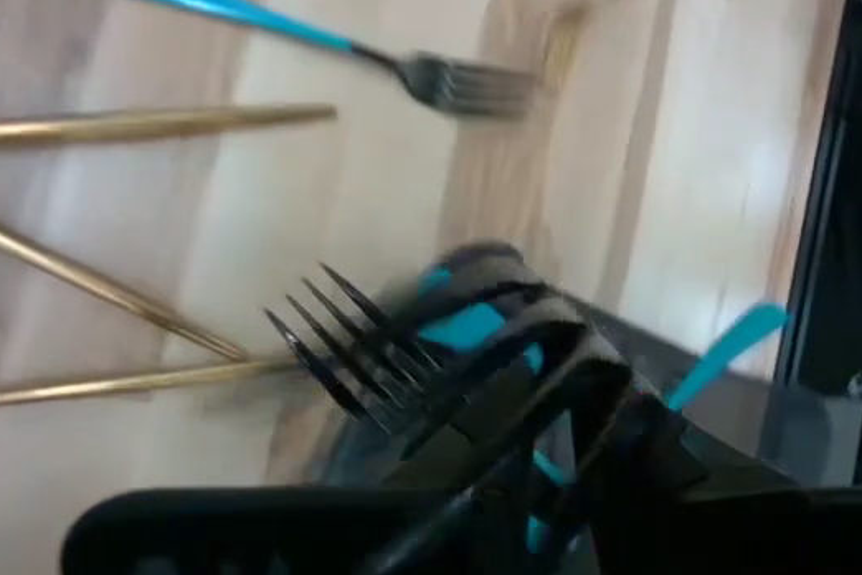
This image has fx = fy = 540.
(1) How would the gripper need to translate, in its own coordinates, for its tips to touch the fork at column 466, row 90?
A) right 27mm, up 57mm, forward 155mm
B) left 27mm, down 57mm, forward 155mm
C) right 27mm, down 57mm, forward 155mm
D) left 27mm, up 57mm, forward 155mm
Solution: D
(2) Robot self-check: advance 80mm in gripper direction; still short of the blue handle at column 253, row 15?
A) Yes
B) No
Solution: A
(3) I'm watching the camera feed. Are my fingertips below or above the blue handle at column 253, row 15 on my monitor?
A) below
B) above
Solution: A
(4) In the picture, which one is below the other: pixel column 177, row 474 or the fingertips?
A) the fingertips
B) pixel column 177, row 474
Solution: B
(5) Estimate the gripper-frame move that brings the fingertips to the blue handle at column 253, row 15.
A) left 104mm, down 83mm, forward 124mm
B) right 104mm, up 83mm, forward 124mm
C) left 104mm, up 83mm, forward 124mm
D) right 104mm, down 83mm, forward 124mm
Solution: C
